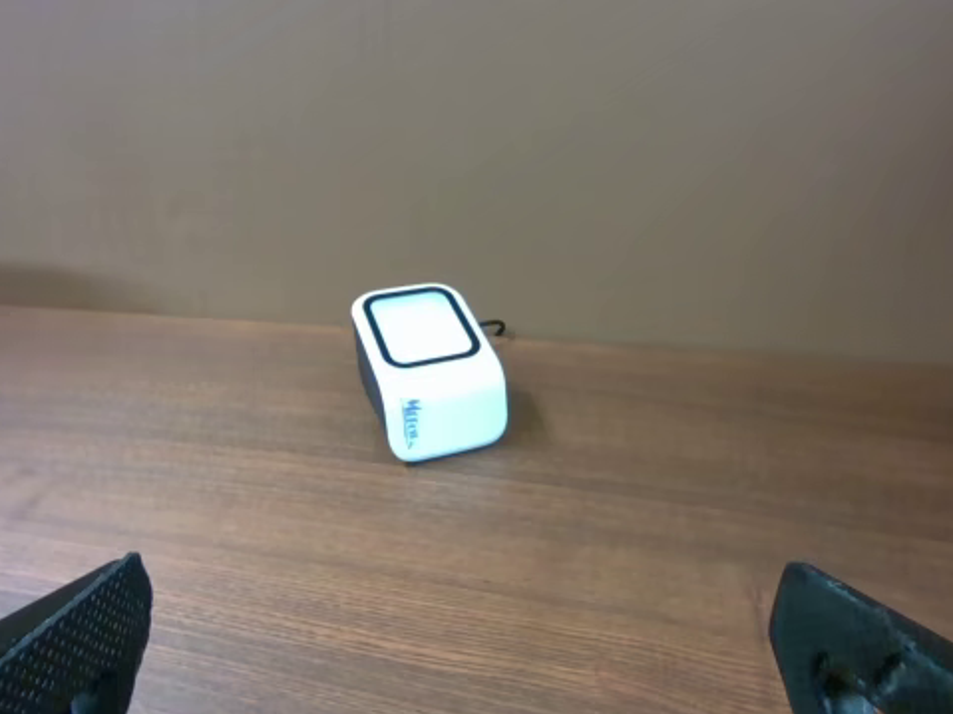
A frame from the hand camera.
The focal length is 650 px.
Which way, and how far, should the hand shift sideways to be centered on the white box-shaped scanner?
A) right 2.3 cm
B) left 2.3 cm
B)
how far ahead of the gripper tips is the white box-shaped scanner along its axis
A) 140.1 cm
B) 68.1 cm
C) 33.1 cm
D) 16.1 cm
C)
